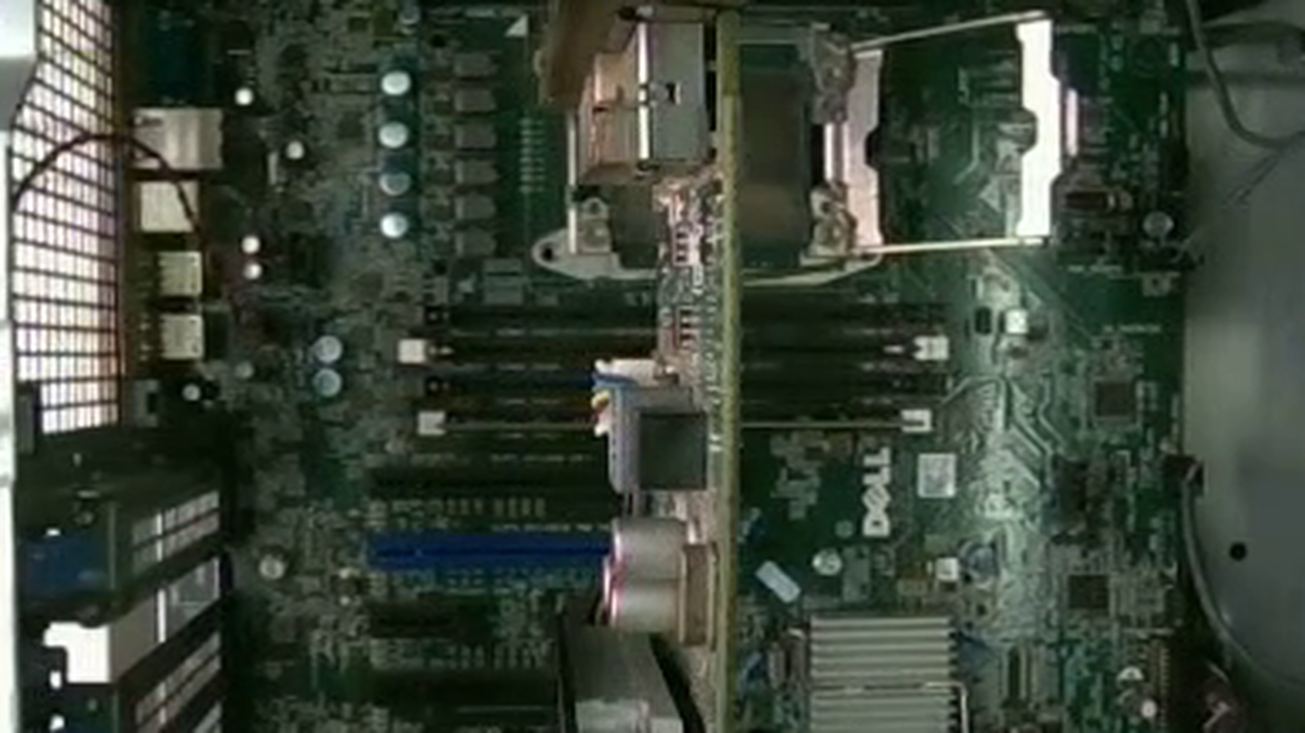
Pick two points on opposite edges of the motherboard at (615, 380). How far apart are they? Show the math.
Physical size ≈ 29.2 cm
Opposite edges: (202, 395), (1180, 361)
Apparent size = √((1180 − 202)² + (395 − 361)²) = 979 px
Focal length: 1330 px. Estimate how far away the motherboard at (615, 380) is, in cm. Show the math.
Distance = focal length × physical size ÷ apparent size = 1330 × 29.2 ÷ 979 = 39.7 cm
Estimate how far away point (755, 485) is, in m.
0.40
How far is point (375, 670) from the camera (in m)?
0.40
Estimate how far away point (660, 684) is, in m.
0.14
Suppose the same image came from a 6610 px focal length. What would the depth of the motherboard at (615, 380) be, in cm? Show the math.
Distance = focal length × physical size ÷ apparent size = 6610 × 29.2 ÷ 979 = 197.2 cm
